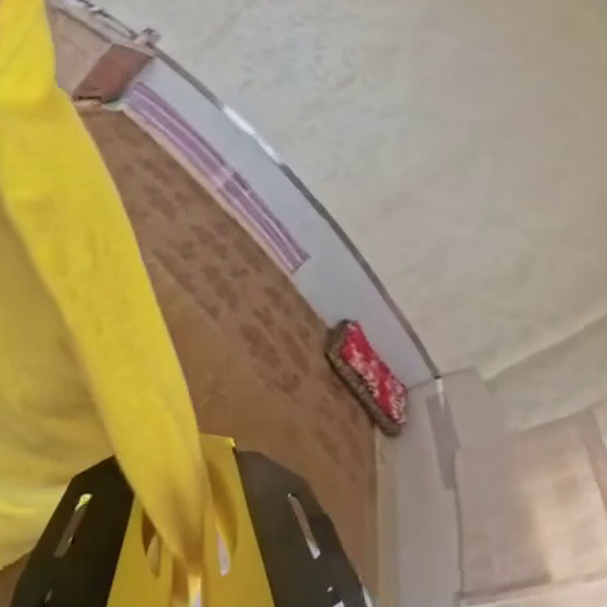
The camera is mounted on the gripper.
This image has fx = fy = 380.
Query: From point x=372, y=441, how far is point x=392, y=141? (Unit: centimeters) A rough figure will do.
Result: 162 cm.
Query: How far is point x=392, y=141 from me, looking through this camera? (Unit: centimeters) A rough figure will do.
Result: 215 cm.
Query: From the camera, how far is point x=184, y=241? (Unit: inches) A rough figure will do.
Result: 63 in.
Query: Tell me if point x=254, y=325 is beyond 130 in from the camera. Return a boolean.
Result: False
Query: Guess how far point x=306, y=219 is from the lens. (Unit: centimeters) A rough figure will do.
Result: 232 cm.
